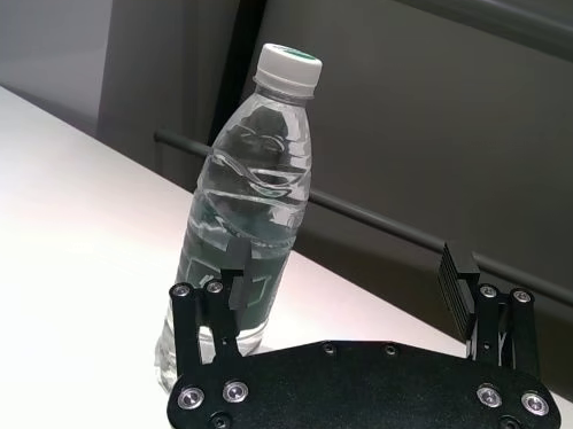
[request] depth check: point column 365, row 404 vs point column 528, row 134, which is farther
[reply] point column 528, row 134
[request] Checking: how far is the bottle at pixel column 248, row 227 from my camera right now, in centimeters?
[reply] 22.2
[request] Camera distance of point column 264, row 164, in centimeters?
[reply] 21.3
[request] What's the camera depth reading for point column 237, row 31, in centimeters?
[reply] 87.7
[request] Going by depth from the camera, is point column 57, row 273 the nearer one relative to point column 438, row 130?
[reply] Yes.
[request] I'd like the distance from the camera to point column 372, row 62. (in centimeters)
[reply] 79.9
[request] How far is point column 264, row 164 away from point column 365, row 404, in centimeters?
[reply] 13.2
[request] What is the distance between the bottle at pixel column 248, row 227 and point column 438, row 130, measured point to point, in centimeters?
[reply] 66.5
